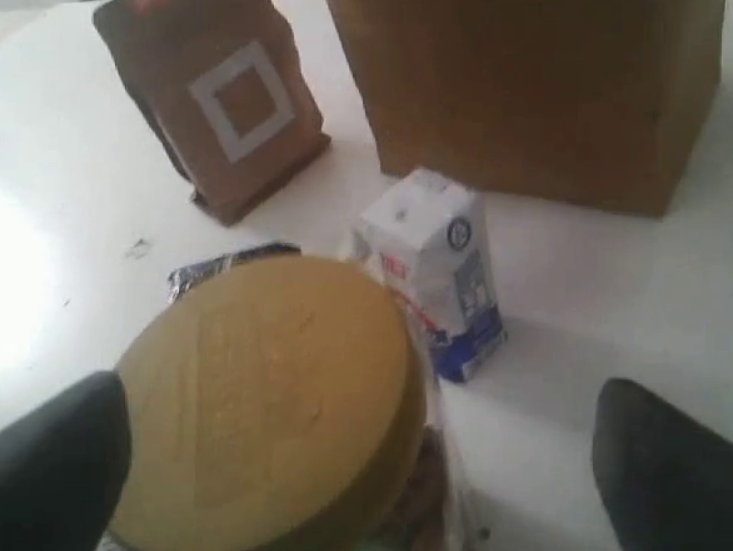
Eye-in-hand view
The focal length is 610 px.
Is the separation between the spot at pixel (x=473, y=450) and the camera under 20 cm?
no
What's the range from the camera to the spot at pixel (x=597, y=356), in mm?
I'd say 329 mm.
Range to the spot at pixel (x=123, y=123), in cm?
That's 69.7 cm.
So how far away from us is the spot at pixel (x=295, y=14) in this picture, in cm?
Approximately 77.6 cm.
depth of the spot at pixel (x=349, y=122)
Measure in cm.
55.7 cm from the camera.
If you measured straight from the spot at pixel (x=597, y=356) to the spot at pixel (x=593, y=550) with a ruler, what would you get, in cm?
roughly 9.9 cm
